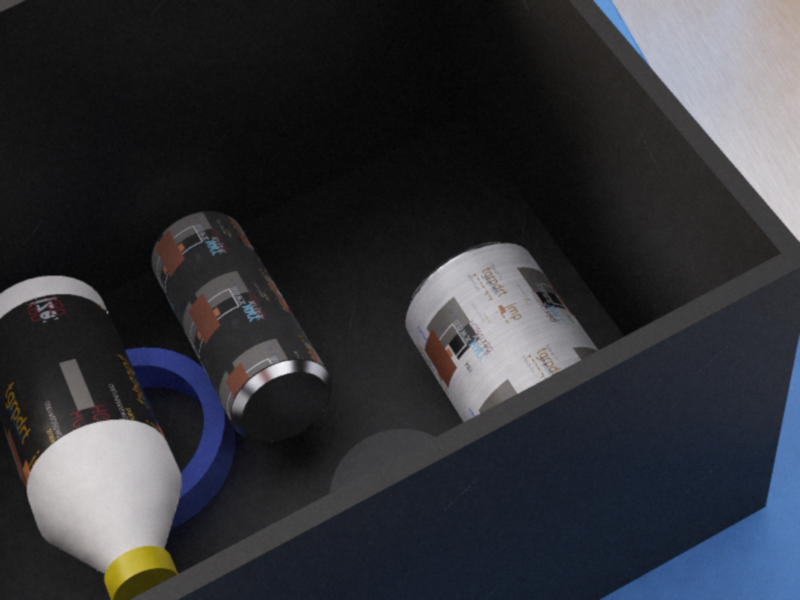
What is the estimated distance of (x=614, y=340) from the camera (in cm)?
75.3

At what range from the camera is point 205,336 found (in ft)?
2.352

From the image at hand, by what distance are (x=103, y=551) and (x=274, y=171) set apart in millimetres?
262

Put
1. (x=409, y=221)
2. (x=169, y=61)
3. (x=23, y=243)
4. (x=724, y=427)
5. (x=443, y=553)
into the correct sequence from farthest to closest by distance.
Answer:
(x=409, y=221)
(x=23, y=243)
(x=169, y=61)
(x=724, y=427)
(x=443, y=553)

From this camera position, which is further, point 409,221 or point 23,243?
point 409,221

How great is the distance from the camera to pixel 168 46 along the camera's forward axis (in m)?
0.695

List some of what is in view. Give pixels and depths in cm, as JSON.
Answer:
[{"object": "bottle", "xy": [85, 434], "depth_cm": 63.9}]

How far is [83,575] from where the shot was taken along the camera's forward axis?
0.724 m

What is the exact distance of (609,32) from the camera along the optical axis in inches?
22.82

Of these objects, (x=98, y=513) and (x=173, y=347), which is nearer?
(x=98, y=513)

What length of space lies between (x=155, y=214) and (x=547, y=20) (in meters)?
0.262

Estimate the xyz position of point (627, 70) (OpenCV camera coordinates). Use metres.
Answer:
(0.090, -0.091, 0.569)

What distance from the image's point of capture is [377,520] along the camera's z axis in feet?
1.651

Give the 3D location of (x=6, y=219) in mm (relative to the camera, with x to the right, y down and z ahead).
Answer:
(-200, -41, 732)

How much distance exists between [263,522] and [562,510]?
0.662ft

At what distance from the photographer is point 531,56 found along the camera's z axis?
67.3 centimetres

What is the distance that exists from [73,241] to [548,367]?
0.271 m

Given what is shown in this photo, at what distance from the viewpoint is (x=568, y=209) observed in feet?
2.416
